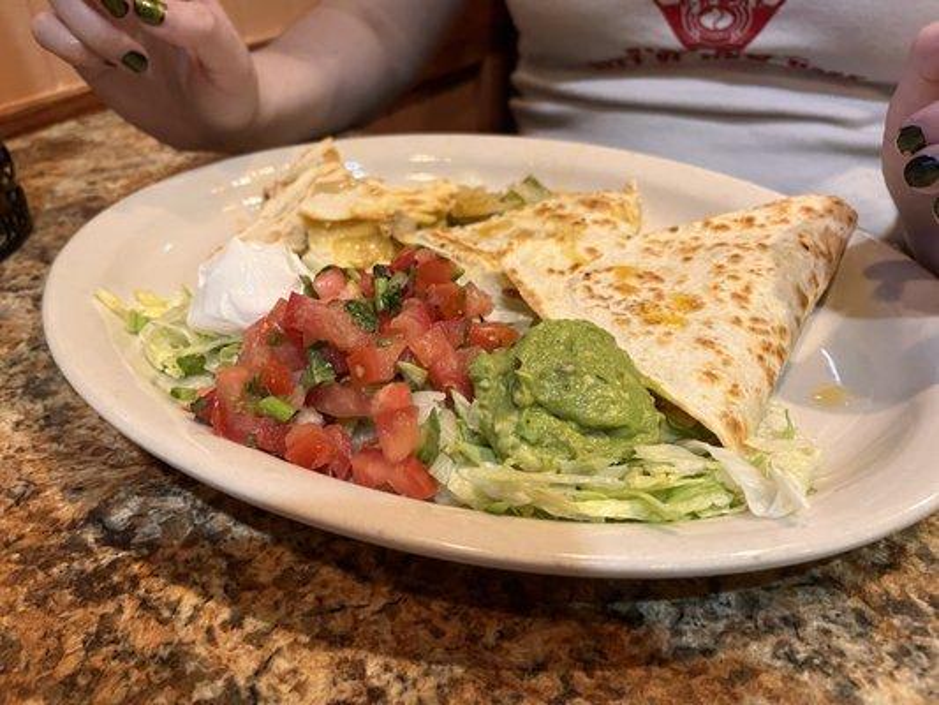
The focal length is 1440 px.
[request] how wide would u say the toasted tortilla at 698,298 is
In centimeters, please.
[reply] 10.5
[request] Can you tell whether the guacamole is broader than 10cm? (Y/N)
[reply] N.
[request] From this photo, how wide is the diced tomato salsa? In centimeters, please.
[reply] 9.6
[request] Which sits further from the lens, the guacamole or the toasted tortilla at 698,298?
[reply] toasted tortilla
